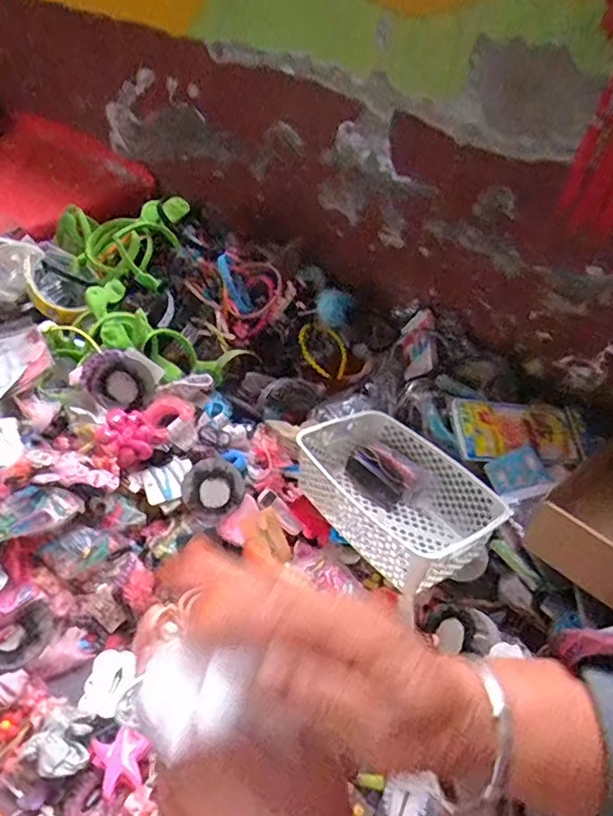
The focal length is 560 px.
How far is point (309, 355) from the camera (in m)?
1.188
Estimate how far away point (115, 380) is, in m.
0.866
